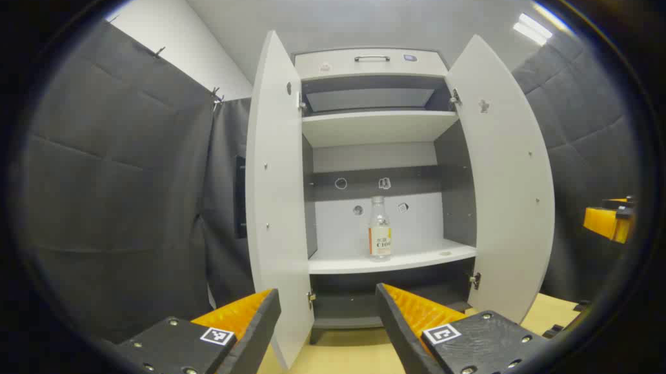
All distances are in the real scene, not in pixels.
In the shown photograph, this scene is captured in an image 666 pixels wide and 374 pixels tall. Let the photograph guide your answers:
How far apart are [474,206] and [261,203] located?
56.0 centimetres

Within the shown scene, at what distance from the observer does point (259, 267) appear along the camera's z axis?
261 mm

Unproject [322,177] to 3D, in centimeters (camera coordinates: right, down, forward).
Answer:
(-4.1, -4.1, 79.8)

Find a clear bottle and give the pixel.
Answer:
[379,228]

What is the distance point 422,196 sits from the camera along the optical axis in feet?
2.508

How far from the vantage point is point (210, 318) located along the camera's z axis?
0.275 feet

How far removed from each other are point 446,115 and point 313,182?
54.0cm

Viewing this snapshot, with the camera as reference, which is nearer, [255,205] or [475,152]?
[255,205]

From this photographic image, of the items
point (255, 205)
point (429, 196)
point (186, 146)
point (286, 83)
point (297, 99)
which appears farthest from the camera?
point (186, 146)

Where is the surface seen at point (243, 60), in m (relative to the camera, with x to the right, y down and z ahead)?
(-1.194, -1.936, 2.100)

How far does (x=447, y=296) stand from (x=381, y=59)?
94.4 centimetres

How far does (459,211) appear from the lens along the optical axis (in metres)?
0.605

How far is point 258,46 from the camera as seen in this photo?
1864 mm

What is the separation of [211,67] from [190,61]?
14.56 inches

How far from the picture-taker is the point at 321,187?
795mm

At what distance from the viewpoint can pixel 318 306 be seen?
57.9 centimetres

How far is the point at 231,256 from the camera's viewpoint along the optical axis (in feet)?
3.007

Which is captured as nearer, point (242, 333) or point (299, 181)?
point (242, 333)

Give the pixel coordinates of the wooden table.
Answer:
(341, 362)
